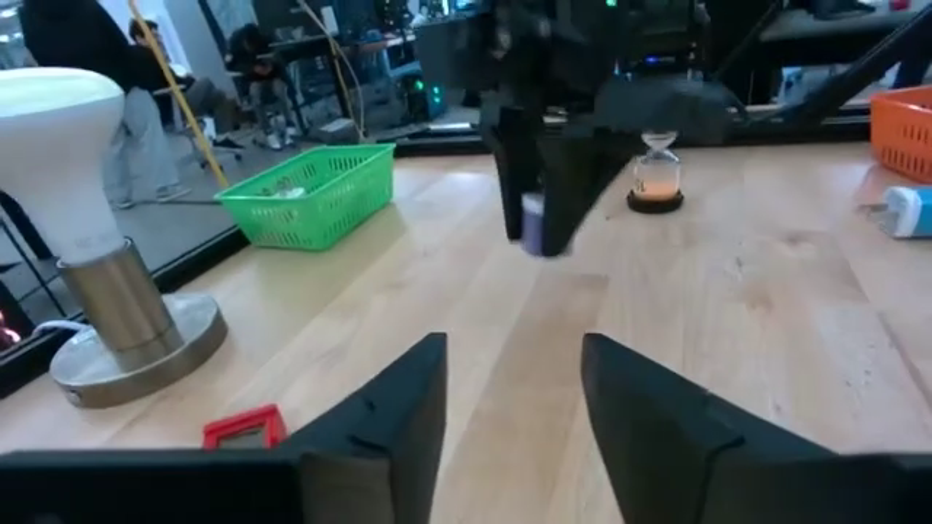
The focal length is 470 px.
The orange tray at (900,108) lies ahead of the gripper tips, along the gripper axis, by 289 mm.
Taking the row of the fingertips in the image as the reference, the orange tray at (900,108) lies above it.
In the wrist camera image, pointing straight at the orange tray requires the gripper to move up.
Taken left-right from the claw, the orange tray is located 325 mm to the right.
